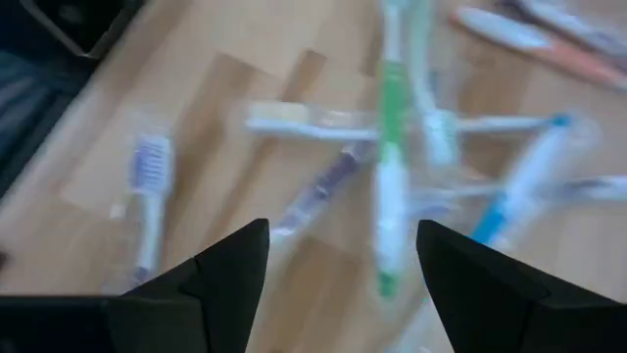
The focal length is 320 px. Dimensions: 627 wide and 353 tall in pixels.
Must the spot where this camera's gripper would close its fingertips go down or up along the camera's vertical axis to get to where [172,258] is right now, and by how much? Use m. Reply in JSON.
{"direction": "down", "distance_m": 0.022}

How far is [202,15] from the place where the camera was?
7.54 inches

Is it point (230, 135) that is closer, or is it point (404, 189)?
point (404, 189)

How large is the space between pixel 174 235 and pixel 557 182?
0.215m

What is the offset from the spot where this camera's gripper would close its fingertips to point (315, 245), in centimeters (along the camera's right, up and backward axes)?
(-0.9, -1.7, -5.6)

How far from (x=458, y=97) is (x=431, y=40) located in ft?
0.134

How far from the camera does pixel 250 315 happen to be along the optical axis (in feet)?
0.284

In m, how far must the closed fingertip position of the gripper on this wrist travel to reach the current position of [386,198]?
0.045

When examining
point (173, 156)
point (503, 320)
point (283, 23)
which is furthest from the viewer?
point (283, 23)

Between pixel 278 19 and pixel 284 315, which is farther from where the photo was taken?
pixel 278 19

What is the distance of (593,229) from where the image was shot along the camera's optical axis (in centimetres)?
17.9

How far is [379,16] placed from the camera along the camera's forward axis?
0.659 feet

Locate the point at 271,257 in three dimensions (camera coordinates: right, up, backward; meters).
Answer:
(-0.021, -0.040, -0.162)

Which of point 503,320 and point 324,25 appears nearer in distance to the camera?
point 503,320

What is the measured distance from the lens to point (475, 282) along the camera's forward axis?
7.4cm

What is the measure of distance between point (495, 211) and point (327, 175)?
0.087 m

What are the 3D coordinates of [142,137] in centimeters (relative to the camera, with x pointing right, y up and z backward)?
(-9.2, 2.2, -17.1)

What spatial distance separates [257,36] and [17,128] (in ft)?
0.451

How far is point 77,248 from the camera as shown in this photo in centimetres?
15.5

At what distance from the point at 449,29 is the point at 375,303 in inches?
6.81

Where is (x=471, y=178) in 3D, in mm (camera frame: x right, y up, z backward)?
(90, -1, -180)

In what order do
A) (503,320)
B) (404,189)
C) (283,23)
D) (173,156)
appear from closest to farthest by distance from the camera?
(503,320) → (404,189) → (173,156) → (283,23)

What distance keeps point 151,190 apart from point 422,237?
0.423 feet

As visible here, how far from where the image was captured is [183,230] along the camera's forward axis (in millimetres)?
161

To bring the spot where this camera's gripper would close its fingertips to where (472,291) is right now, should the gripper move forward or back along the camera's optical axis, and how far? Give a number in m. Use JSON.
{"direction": "back", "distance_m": 0.034}

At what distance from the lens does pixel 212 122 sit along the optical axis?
17.6cm

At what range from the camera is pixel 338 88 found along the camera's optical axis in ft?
0.613
